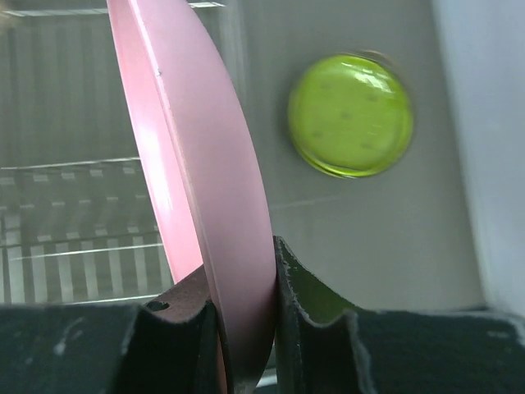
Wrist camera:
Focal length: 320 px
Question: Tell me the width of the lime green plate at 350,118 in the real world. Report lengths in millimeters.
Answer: 157 millimeters.

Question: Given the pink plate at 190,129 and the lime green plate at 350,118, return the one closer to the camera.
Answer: The pink plate.

